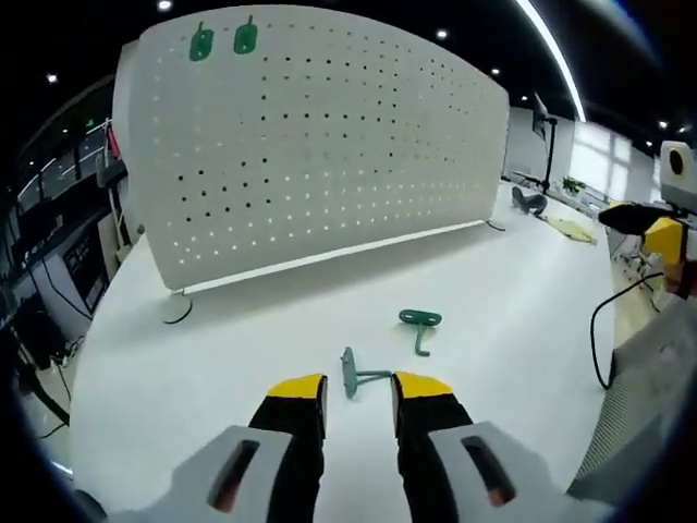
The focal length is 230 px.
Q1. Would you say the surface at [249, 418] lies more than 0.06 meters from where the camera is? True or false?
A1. true

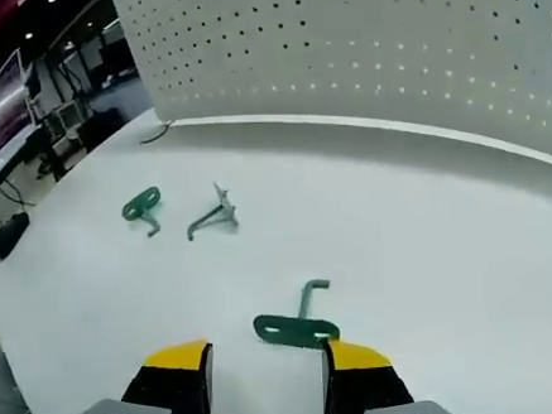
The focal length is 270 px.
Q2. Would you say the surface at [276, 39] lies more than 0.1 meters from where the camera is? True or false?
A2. true

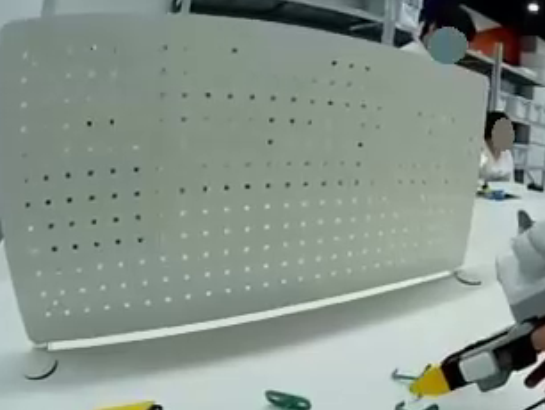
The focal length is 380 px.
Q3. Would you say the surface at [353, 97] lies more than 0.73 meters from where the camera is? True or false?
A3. false

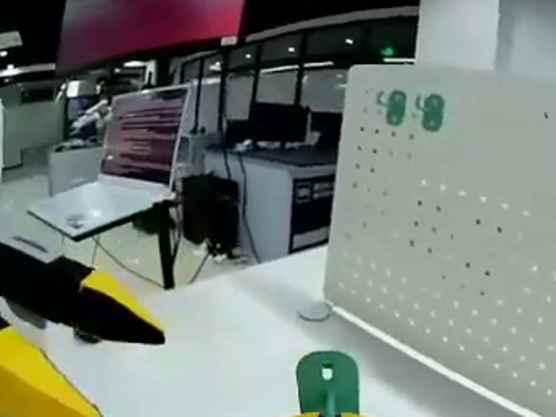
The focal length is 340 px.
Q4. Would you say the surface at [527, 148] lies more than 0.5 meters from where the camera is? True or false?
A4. false

